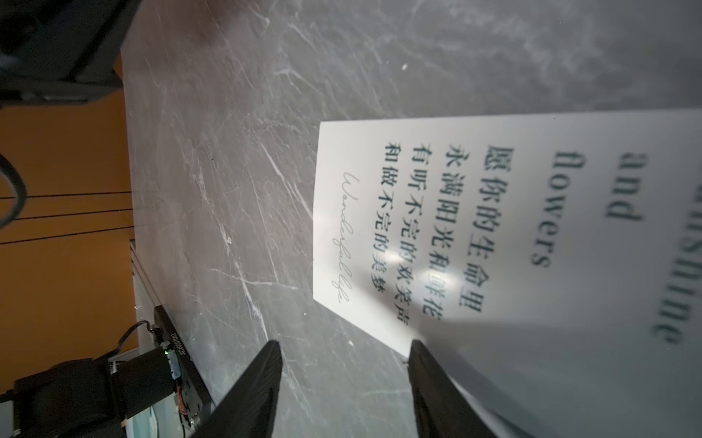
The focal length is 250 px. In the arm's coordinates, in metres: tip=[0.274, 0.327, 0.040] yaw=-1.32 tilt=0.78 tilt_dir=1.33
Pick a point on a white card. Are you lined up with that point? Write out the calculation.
White card: pixel (549, 250)
Where the gripper would land, going straight down: (382, 324)
Error right in the picture ~ 0.057 m
Error up in the picture ~ 0.043 m
Picture right, in the arm's axes = (cos(yaw), sin(yaw)) = (cos(-1.32), sin(-1.32)) = (0.248, -0.969)
Picture up, in the arm's axes = (-sin(yaw), cos(yaw)) = (0.969, 0.248)
Move = error right * picture right + error up * picture up = 0.057 * (0.248, -0.969) + 0.043 * (0.969, 0.248) = (0.056, -0.045) m
Goal = tip + move = (0.274, 0.327) + (0.056, -0.045) = (0.330, 0.282) m
Distance to move = sqrt(0.056**2 + (-0.045)**2) = 0.072 m
Lined up (within 0.02 m)? 0.072 >= 0.02, so no
